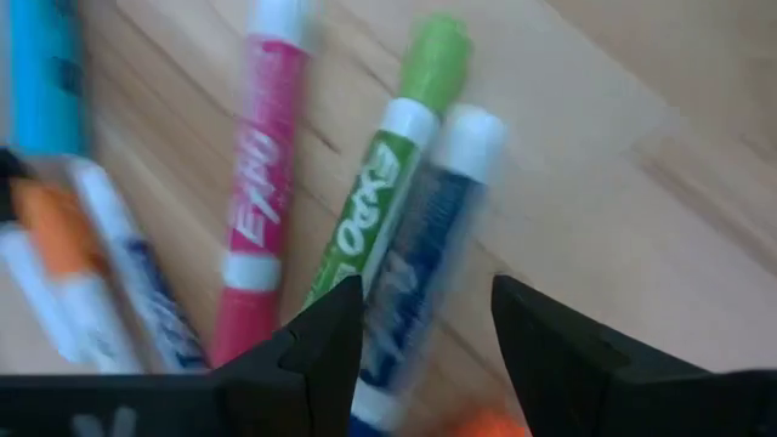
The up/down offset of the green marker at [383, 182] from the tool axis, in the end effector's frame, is 1 inch up.
